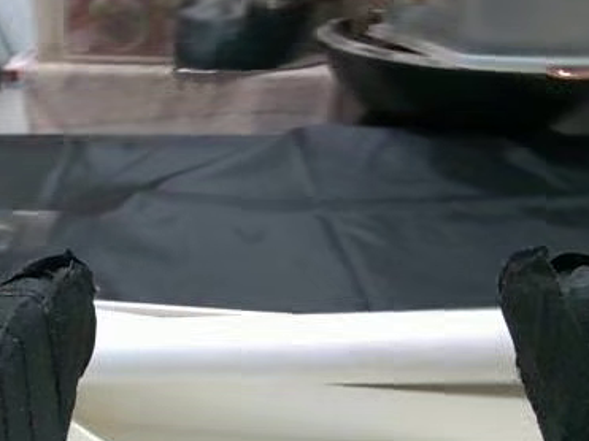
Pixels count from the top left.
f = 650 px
(1) Please tell me the depth of the spot at <180, 348> as seen from the camera. Measure in inches. Round it.
Solution: Its depth is about 11 in.
(2) Estimate how far from the lens the spot at <345, 278> is. Measure in inches. Round it.
Solution: Roughly 18 in.
(3) how far away is the loose white leg at pixel <369, 345> from the camera in this shot
Measure in inches. Round it.
Solution: Looks like 11 in.
(4) Straight-line distance, the loose white leg at pixel <369, 345> to the spot at <180, 348>? Measure in inches. Round it.
Solution: About 3 in.
(5) What's the distance between the spot at <551, 321> and the spot at <438, 26>? Measure in inches. Round it.
Solution: 28 in
(6) How far is the spot at <551, 321> from me, looking through this camera? Measure in inches. Round it.
Solution: About 4 in.
